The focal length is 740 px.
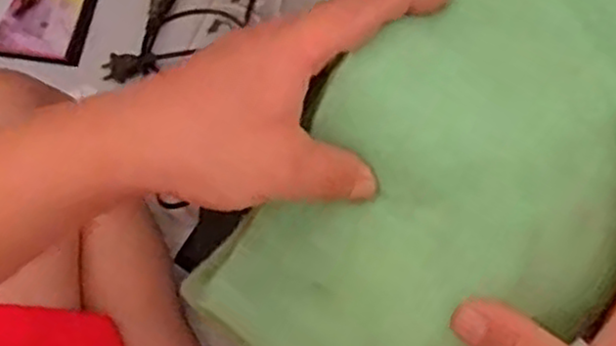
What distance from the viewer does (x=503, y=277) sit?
33.4 centimetres

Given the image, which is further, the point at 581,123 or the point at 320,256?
the point at 320,256

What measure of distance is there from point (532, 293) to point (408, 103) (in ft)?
0.333

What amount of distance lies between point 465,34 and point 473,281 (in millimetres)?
113

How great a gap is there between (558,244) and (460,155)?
0.189 ft

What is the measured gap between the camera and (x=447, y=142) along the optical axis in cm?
34.3

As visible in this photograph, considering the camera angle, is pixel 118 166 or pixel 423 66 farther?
pixel 423 66

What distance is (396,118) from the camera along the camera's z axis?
346 millimetres

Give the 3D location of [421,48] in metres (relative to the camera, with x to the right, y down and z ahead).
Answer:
(0.053, -0.058, 0.342)

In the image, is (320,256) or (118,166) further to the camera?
(320,256)

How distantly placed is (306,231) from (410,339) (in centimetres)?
7.1

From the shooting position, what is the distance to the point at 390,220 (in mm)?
352

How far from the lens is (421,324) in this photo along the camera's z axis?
34.4cm

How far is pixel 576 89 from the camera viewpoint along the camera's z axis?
1.079ft

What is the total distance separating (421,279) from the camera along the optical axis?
1.137ft

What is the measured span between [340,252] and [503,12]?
0.136m

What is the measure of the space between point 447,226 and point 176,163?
0.129 m

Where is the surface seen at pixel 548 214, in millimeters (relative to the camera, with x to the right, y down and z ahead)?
(105, 18, 327)

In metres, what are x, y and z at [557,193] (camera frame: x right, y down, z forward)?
(0.109, 0.009, 0.326)

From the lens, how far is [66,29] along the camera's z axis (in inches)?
28.49

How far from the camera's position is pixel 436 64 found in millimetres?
341
